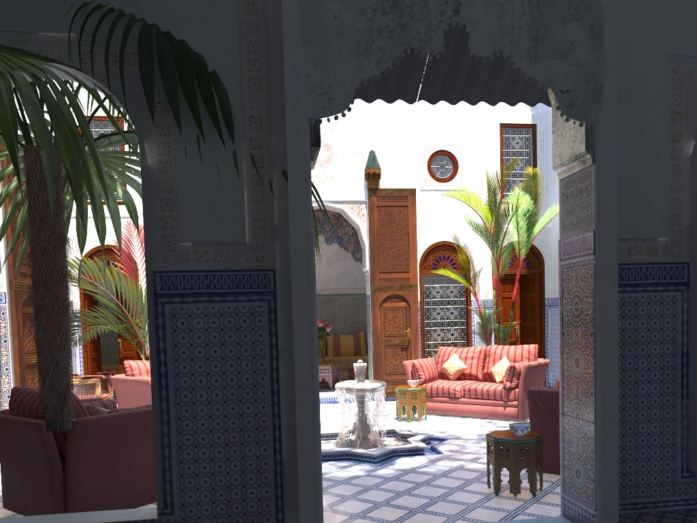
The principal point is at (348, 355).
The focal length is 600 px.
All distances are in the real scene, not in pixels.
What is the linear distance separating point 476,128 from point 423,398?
3561mm

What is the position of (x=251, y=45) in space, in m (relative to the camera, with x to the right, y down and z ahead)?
(-0.38, -1.21, 2.33)

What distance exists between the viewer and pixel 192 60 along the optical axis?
2.27m

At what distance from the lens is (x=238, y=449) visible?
2405mm

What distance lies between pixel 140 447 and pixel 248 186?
5.20 feet

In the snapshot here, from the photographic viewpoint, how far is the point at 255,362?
2395 millimetres

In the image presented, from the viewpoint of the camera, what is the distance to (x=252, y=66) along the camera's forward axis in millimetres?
2334

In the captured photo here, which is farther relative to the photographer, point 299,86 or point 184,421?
point 184,421

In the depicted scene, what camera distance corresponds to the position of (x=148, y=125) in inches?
90.2

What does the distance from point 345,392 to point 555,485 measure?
5.69ft

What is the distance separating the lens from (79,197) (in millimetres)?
1933

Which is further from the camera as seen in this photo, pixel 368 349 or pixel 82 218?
pixel 368 349

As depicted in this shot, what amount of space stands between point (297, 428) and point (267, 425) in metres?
0.31

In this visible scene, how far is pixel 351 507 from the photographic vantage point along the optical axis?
10.3 feet

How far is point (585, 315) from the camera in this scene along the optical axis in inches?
93.2

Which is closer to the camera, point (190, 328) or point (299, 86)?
point (299, 86)

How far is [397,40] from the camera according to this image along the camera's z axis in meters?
2.12

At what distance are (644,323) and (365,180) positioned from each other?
16.2 ft

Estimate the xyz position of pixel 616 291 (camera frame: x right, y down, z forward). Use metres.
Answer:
(1.03, -0.25, 2.29)

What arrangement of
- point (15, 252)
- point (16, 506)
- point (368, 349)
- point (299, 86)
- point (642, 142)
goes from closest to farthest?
point (299, 86) → point (642, 142) → point (16, 506) → point (15, 252) → point (368, 349)

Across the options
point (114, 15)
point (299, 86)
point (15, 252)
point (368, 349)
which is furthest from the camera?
point (368, 349)

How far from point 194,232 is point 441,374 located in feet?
14.5

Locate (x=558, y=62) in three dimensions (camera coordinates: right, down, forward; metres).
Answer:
(0.78, -1.09, 2.21)
